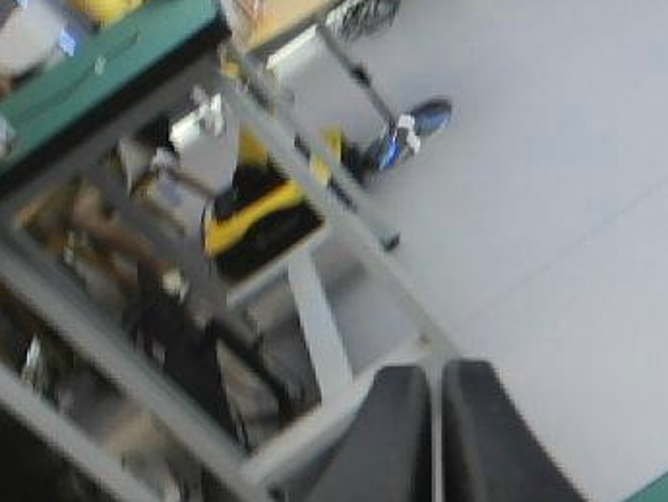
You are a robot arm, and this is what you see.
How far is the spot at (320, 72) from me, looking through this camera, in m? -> 4.460 m
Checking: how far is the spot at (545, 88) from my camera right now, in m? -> 2.960 m
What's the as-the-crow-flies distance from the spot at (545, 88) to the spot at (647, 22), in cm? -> 37.3 cm
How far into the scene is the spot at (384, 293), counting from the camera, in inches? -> 100.8 in
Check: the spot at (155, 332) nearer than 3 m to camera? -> Yes
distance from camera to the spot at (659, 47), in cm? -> 269.5 cm
